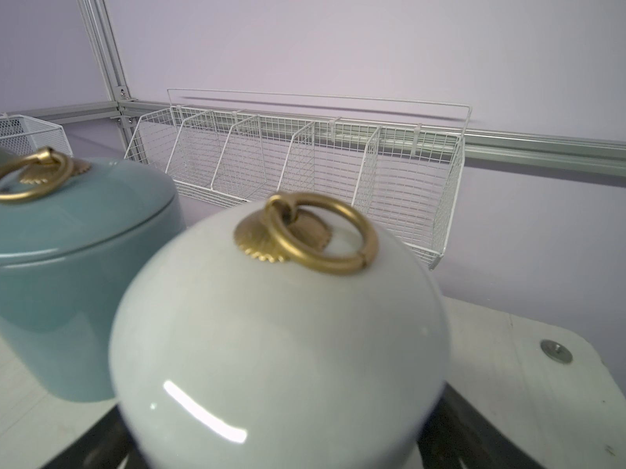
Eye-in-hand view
What is the true 3D distance from pixel x=429, y=377 to pixel x=597, y=47 (cm)?
Answer:
I get 39.4 cm.
I want the one farther from the camera, pixel x=596, y=307 or pixel x=429, y=377.
Answer:
Pixel x=596, y=307 sits farther back.
Could you estimate how far pixel x=575, y=91 is from the camera (cm)?
Answer:
Somewhere near 30.3 cm.
What's the z-distance of pixel x=160, y=115 from the camera (cm)?
Answer:
About 55.4 cm from the camera.
What is the distance between the camera and pixel x=588, y=290 (cm)?
Answer:
Roughly 40.1 cm.
